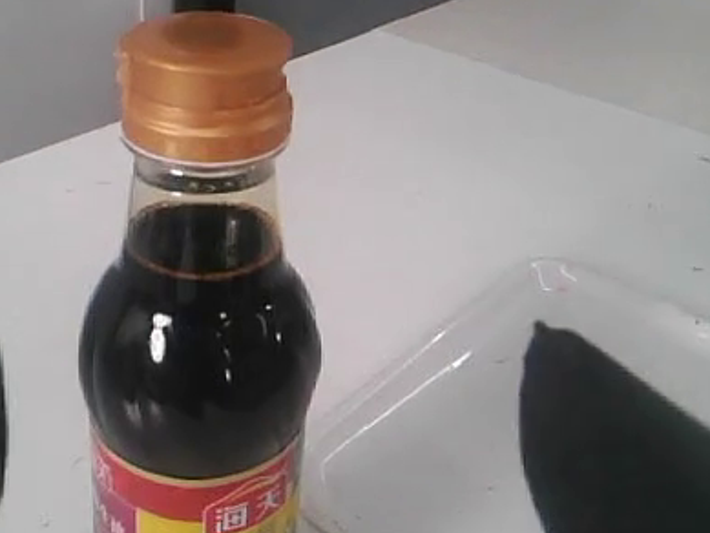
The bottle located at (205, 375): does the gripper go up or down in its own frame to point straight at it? Down
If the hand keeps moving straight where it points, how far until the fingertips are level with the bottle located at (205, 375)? Roughly 85 mm
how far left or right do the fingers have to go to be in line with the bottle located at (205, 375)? Left by 14 mm
